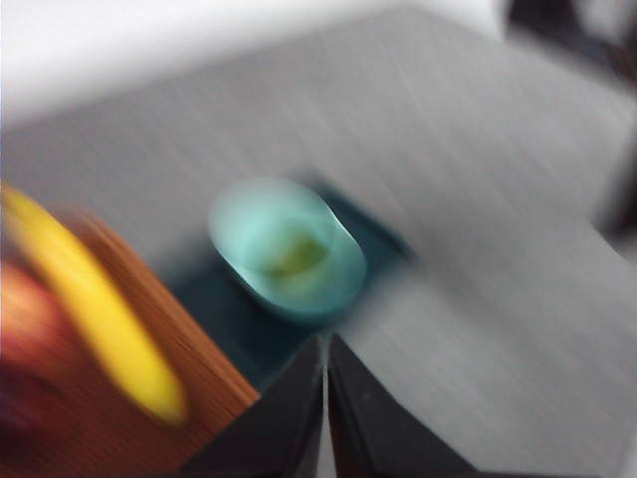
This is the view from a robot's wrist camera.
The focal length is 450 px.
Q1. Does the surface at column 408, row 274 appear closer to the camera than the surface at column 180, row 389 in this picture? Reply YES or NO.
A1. NO

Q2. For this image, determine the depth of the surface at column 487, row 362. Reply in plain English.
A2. 417 millimeters or so.

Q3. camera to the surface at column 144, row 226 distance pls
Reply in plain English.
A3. Roughly 501 millimeters.

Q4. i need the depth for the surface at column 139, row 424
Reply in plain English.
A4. Roughly 348 millimeters from the viewpoint.

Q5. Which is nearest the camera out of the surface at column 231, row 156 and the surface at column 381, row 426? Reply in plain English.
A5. The surface at column 381, row 426 is the nearer one.

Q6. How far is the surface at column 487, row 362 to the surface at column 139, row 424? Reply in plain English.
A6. ~300 millimeters

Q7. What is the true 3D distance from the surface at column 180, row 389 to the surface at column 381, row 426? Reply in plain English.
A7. Roughly 319 millimeters in a straight line.

